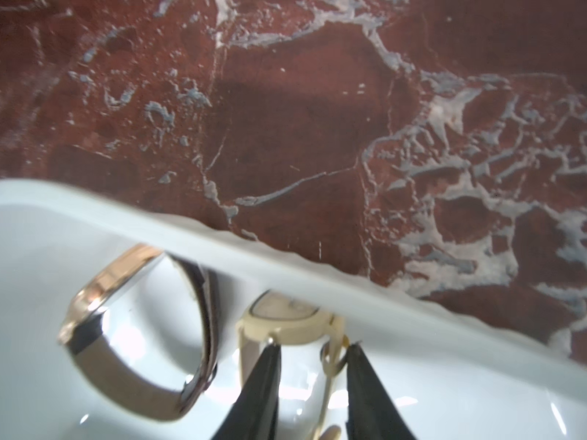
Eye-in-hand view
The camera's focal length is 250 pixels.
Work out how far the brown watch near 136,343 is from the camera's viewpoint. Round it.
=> 13cm
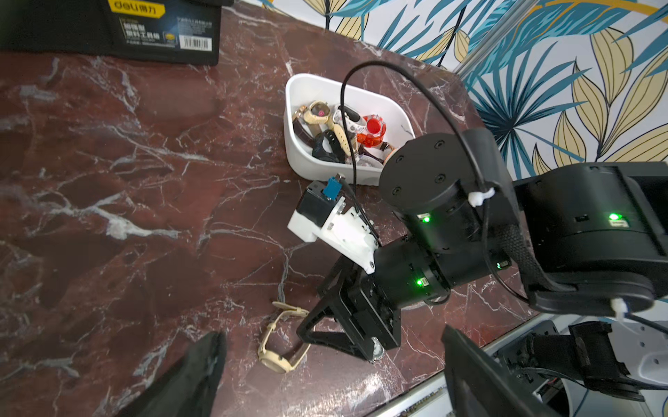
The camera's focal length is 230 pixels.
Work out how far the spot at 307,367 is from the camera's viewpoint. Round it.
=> 28cm
